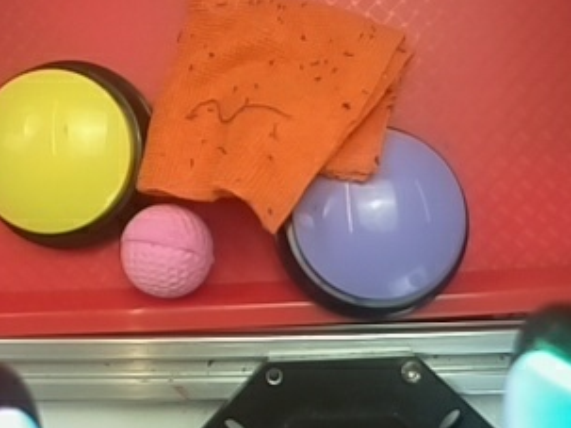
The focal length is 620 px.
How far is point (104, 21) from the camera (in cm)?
30.1
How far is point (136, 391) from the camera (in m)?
0.29
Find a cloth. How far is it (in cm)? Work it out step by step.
Location: (264, 106)
Edge pixels: (169, 77), (381, 145)
Size in the image = √((381 - 169)² + (145 - 77)²) = 223 px
True size ≈ 9.8 cm
Depth = focal length × true size / size in the image = 620 × 9.8 / 223 = 27.2 cm
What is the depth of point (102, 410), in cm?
29.1
